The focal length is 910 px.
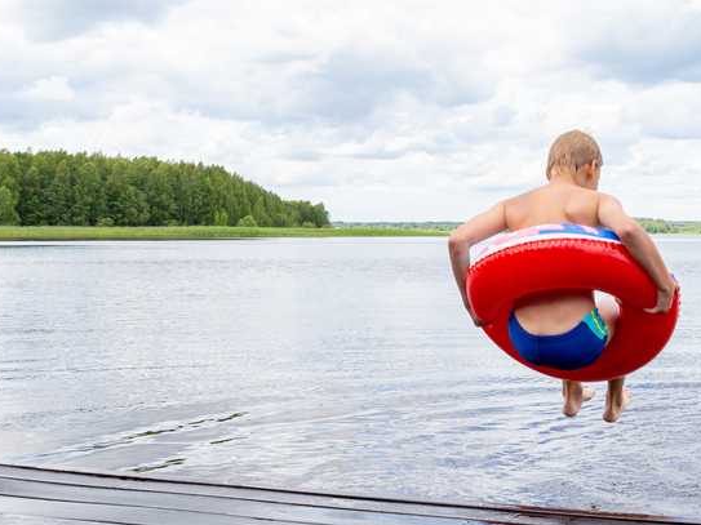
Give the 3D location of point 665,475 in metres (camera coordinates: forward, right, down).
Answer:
(8.83, 3.21, 2.19)

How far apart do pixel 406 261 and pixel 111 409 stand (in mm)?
61005

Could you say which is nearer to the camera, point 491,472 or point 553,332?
point 553,332

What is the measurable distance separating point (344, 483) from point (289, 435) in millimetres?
2336

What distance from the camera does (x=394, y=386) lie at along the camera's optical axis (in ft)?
46.7

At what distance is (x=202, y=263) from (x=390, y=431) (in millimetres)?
49044

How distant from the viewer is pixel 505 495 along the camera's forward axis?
27.0ft

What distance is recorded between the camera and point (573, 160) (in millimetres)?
5238

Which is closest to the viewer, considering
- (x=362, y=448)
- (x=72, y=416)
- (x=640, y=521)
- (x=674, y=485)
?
(x=640, y=521)

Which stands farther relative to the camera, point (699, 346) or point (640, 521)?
point (699, 346)

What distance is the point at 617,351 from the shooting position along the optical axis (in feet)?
17.4

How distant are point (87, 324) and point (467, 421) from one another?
14.3 metres

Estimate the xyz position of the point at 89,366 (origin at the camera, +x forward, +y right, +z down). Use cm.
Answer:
(1680, -446, 186)

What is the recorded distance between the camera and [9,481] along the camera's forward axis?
240 inches

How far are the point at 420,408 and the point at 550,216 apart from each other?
7.74 meters

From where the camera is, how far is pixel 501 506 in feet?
16.0

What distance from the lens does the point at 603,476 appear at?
8.88 metres

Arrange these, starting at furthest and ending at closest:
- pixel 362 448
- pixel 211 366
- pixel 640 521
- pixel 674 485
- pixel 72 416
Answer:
pixel 211 366
pixel 72 416
pixel 362 448
pixel 674 485
pixel 640 521

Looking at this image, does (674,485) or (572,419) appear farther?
(572,419)

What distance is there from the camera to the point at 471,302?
534cm

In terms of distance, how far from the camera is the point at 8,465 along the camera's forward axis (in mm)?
6621

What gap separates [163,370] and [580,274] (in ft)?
40.6

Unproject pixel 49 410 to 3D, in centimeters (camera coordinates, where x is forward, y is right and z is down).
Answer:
(1293, -394, 201)
